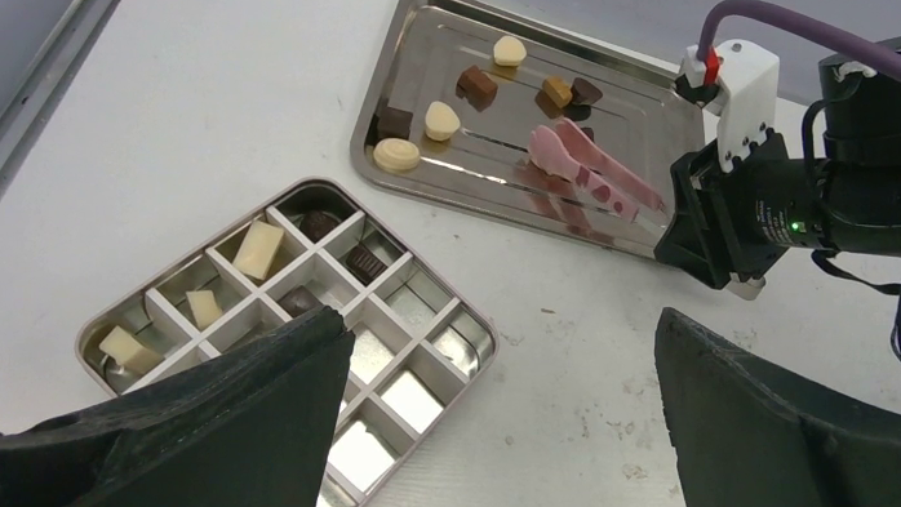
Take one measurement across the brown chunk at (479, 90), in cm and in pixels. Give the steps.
True size ≈ 4.0 cm
Edges: (460, 75), (492, 101)
Apparent size = √((492 − 460)² + (101 − 75)²) = 41 px
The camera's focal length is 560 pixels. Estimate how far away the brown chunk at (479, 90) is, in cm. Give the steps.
Depth = focal length × true size ÷ apparent size = 560 × 4.0 ÷ 41 = 54.6 cm
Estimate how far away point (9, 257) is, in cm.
35.6
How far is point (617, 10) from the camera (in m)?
0.660
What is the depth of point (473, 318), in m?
0.392
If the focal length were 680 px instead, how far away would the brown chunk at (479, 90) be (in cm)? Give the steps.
Depth = focal length × true size ÷ apparent size = 680 × 4.0 ÷ 41 = 66.3 cm
